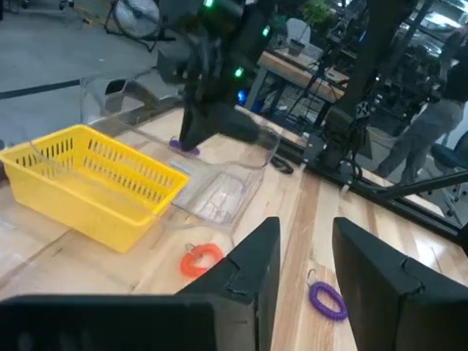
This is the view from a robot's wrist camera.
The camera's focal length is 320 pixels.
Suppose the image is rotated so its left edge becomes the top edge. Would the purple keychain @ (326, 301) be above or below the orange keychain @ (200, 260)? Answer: Below.
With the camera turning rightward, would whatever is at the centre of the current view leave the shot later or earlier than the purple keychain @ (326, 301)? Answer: Earlier.
